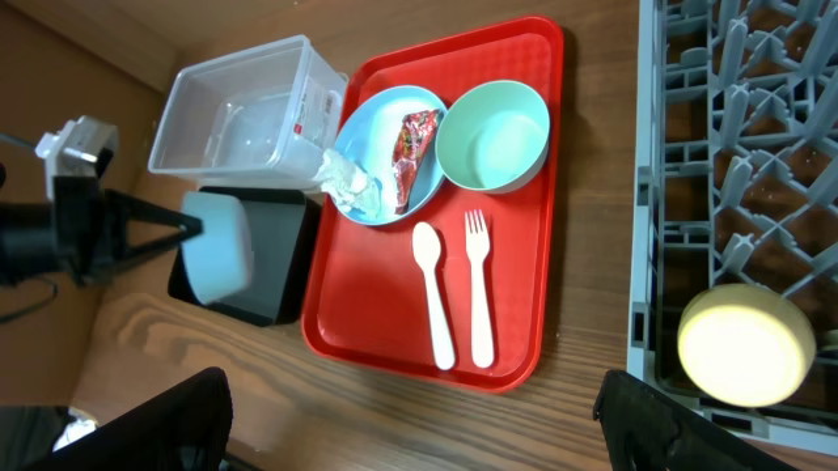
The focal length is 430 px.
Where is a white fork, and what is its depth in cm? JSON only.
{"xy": [475, 223], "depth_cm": 45.2}
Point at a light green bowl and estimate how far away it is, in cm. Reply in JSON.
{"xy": [492, 132], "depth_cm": 46.9}
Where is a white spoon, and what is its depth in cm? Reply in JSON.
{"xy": [426, 241], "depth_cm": 47.2}
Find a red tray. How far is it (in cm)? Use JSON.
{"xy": [364, 308], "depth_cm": 50.4}
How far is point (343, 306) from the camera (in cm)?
52.2
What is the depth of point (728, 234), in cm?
33.4
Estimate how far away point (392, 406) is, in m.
0.456
